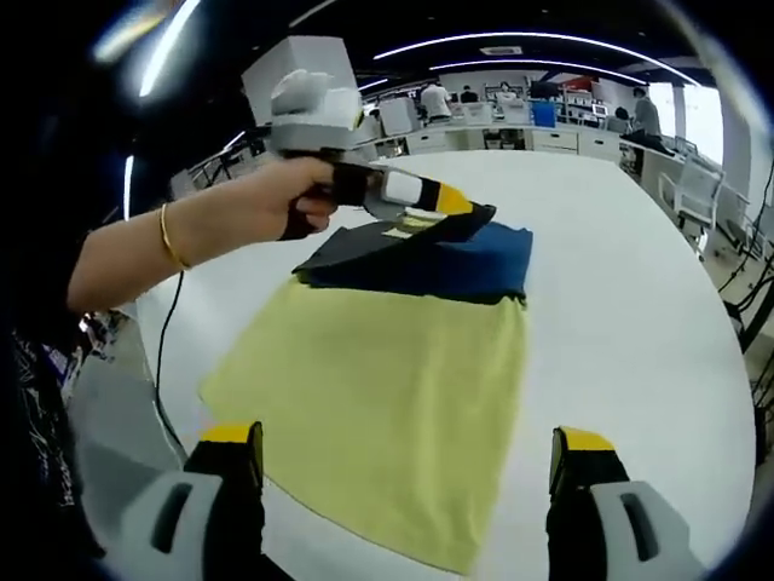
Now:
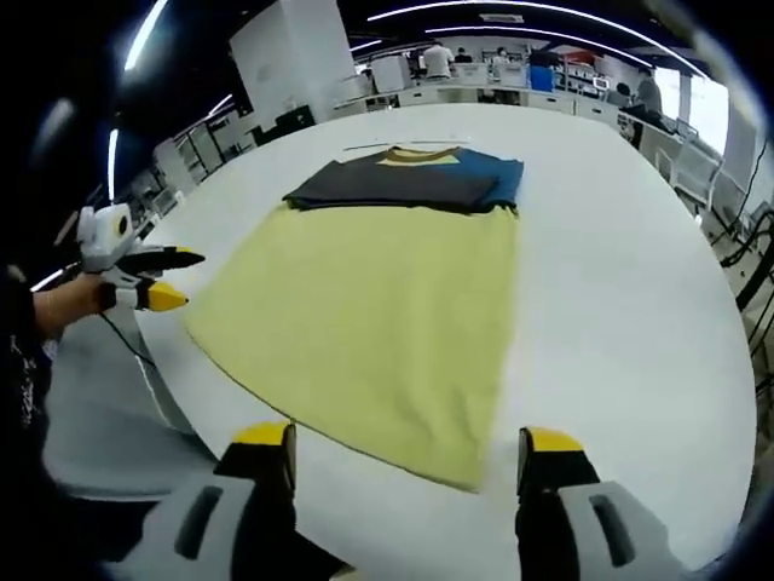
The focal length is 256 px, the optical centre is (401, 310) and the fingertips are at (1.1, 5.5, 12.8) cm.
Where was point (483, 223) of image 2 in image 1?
[490, 315]
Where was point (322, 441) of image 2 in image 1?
[331, 528]
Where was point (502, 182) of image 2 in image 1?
[511, 263]
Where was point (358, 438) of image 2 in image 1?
[364, 528]
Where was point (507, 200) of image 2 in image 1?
[516, 290]
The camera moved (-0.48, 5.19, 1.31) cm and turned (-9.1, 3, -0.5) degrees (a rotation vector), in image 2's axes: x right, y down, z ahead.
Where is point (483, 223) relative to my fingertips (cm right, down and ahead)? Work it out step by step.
Same point in image 1: (490, 315)
Lens distortion: too large to triangulate
Depth by eye: about 22.6 cm
Right of the camera: about 7.8 cm
Down from the camera: about -8.4 cm
Offset = (right, down, depth) - fingertips = (7.8, -8.4, 22.6) - (1.1, 5.5, 12.8) = (6.7, -13.9, 9.8) cm
Would the fingertips close on that exact spot? no
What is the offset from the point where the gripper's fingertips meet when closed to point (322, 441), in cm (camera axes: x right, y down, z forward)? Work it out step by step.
Same point in image 1: (331, 528)
Lens distortion: too large to triangulate
Depth by eye: about 13.5 cm
Right of the camera: about -4.8 cm
Down from the camera: about 7.9 cm
Offset = (right, down, depth) - fingertips = (-4.8, 7.9, 13.5) - (1.1, 5.5, 12.8) = (-5.9, 2.4, 0.7) cm
Would the fingertips close on that exact spot? no
